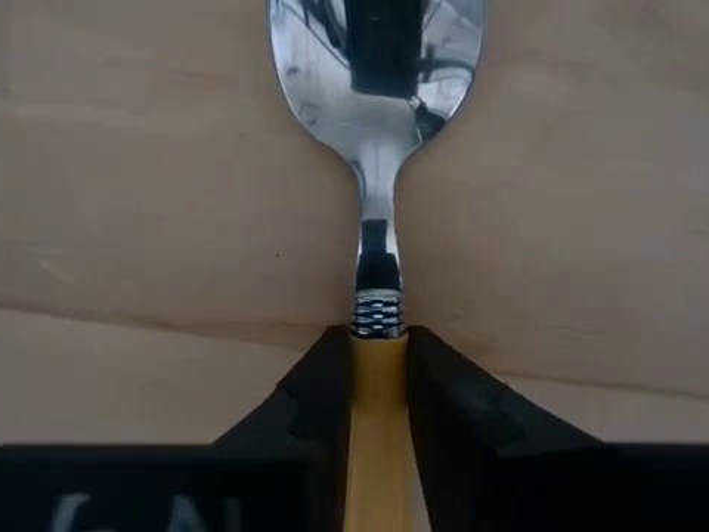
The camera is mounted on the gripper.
**Question:** Tell me how far into the scene the spoon seen at (378, 89) sits, measured from the camera.
**Answer:** Approx. 9.0 cm.

**Question:** In this photo, does the point at (390, 383) lie less than 20 cm from the point the shot was taken from? (yes/no)
**Answer:** Yes.

**Question:** what's the real distance the spoon seen at (378, 89) to the point at (390, 383)
**Answer:** Approx. 5.7 cm.

**Question:** Find the depth of the point at (440, 476).
**Answer:** Approx. 7.7 cm.

**Question:** Let me know the depth of the point at (324, 408).
**Answer:** Approx. 6.7 cm.

**Question:** Let me know the depth of the point at (504, 36).
**Answer:** Approx. 9.2 cm.

**Question:** What distance is the point at (219, 101) from the camera at?
**Answer:** Approx. 9.2 cm.

